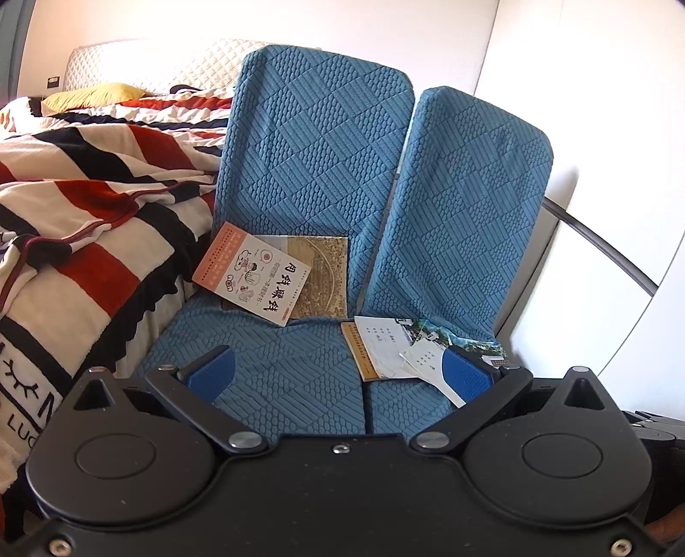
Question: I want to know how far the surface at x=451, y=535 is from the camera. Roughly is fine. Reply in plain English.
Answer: The distance from the camera to the surface at x=451, y=535 is 3cm.

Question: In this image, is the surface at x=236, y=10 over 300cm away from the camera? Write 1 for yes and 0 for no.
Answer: 0

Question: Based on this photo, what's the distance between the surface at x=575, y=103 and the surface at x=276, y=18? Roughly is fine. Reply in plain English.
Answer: Measured point to point, the surface at x=575, y=103 and the surface at x=276, y=18 are 156cm apart.

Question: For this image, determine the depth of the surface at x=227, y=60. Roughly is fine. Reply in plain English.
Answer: The surface at x=227, y=60 lies at roughly 144cm from the camera.

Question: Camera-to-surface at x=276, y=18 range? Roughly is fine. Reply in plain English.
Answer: Seen from the camera, the surface at x=276, y=18 lies at a depth of 134cm.

